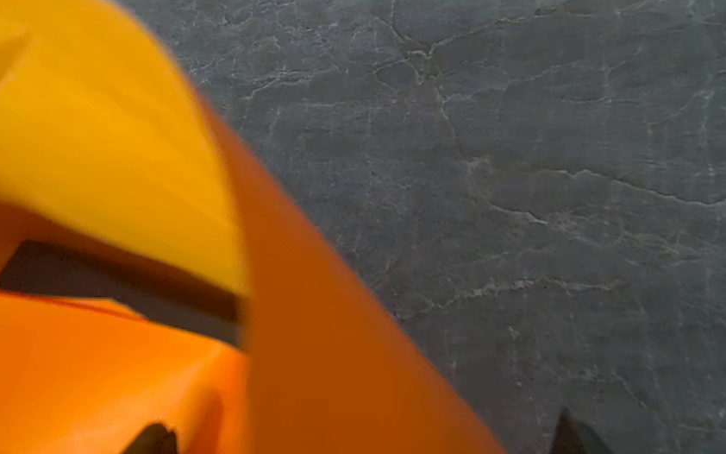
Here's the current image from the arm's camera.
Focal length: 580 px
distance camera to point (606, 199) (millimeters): 225
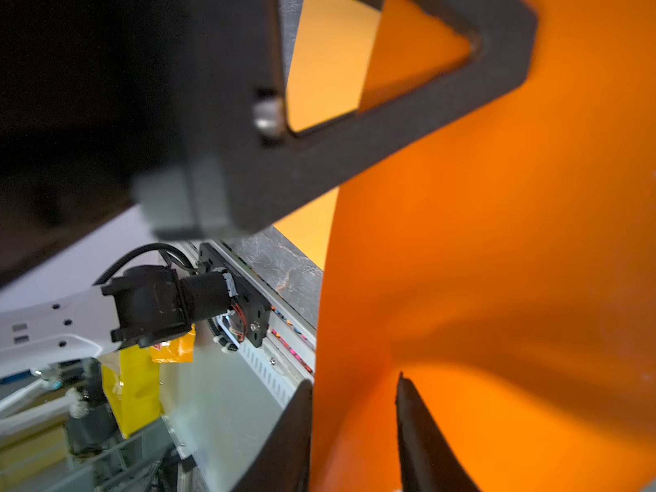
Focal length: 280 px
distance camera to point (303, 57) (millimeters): 280
